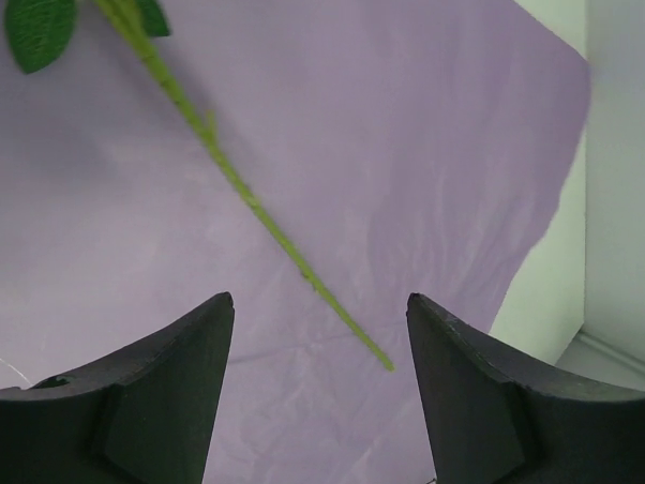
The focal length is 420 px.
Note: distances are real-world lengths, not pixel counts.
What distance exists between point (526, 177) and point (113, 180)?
0.365 m

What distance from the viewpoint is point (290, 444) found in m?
0.349

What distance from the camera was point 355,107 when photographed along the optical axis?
250mm

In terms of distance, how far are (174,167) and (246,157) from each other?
3.8 cm

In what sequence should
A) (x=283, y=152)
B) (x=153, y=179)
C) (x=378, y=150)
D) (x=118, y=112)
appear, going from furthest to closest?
(x=378, y=150), (x=283, y=152), (x=153, y=179), (x=118, y=112)

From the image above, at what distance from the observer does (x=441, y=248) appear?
372 millimetres

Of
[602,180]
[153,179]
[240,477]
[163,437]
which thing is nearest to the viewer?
[163,437]

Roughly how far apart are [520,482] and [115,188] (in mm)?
181

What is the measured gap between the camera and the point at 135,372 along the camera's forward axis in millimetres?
78

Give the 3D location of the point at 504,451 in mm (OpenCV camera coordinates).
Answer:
(31, 35, 69)

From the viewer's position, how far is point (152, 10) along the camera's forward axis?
6.47 inches

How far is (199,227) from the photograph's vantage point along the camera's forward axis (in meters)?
0.218

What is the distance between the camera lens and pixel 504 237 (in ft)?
1.395

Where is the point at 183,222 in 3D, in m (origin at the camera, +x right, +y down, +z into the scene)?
(-0.069, -0.010, 0.211)

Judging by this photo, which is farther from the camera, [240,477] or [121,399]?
[240,477]

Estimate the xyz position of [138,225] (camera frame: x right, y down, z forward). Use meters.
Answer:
(-0.086, -0.008, 0.197)

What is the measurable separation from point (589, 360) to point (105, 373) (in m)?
1.031

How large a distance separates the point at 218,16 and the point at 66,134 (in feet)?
0.262

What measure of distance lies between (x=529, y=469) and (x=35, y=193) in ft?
0.611

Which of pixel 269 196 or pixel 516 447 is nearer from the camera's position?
pixel 516 447

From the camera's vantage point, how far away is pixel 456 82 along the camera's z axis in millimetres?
298

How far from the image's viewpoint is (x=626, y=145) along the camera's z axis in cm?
46.3
